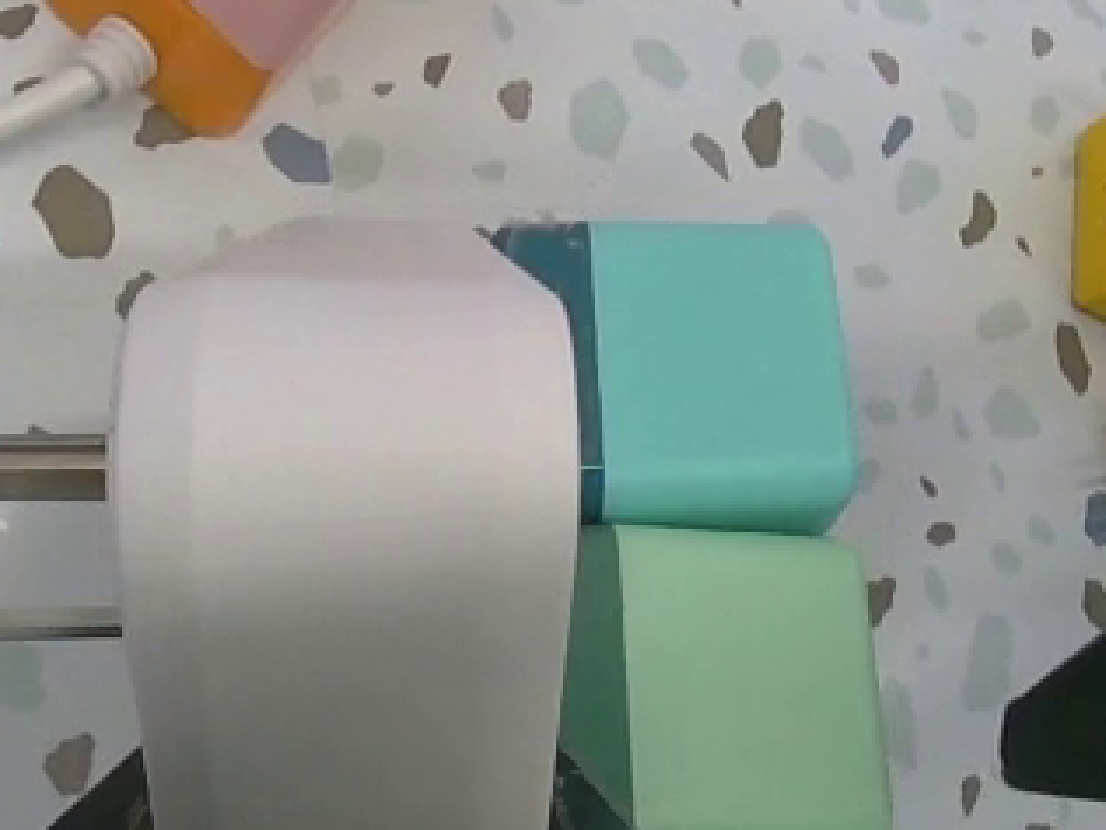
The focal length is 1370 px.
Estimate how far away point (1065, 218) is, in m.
0.389
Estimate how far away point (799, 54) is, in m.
0.354
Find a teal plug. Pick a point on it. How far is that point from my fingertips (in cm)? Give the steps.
Where the fingertips would meet: pixel (363, 755), depth ≈ 14.8 cm
Teal plug: pixel (708, 334), depth ≈ 17.1 cm
Forward = object depth - fingertip depth = 17.1 - 14.8 = 2.3 cm
Right of the fingertips ≈ 4.2 cm
Down from the fingertips ≈ -4.9 cm
Straight-line distance = sqrt(forward^2 + right^2 + down^2) = sqrt(2.3^2 + 4.2^2 + (-4.9)^2) = 6.9 cm
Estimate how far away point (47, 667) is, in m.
0.243
